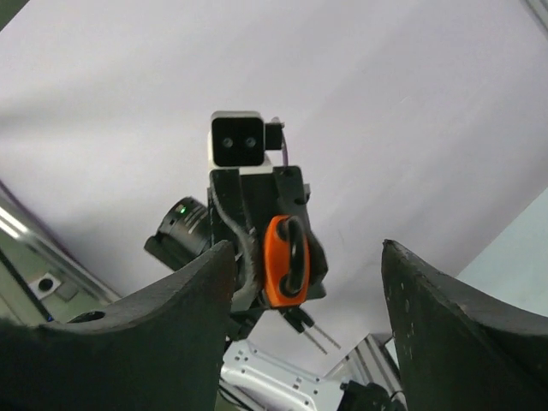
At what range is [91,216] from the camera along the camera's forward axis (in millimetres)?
746

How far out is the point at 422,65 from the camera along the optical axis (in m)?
0.72

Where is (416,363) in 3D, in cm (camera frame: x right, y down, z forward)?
(4.0, 4.4, 9.9)

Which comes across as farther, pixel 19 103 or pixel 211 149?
pixel 19 103

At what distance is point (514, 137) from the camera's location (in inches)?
29.47

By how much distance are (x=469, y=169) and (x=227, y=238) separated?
2.270 ft

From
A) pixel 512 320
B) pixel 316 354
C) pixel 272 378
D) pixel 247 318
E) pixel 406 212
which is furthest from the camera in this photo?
pixel 316 354

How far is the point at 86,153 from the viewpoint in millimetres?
725

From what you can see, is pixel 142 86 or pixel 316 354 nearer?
pixel 142 86

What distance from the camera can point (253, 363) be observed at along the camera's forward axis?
0.55 metres

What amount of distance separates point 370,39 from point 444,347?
0.74 m

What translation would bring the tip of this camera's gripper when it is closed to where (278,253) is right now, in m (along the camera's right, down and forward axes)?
(-0.011, 0.007, 0.043)

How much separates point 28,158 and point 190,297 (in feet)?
2.52

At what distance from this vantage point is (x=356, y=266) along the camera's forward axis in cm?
78.9

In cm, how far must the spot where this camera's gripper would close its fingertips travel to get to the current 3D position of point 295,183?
12.1

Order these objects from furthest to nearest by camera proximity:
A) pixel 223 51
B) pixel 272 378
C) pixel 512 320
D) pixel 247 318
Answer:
1. pixel 223 51
2. pixel 272 378
3. pixel 247 318
4. pixel 512 320

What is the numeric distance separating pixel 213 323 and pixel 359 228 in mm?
687

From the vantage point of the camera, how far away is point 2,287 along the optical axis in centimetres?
69.4

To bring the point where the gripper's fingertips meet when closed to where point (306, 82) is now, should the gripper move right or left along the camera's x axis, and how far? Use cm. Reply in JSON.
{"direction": "right", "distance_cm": 5.2}

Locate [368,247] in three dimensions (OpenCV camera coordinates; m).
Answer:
(0.206, 0.090, 0.782)

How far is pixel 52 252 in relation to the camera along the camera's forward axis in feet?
2.40

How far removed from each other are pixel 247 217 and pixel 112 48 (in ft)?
2.01

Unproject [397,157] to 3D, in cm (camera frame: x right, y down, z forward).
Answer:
(26.0, -9.9, 74.9)

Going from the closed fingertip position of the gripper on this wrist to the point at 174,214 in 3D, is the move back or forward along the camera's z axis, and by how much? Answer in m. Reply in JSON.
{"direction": "forward", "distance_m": 0.191}

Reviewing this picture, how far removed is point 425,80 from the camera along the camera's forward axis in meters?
0.72

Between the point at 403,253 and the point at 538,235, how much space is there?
2.204 ft

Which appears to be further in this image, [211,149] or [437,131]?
[437,131]
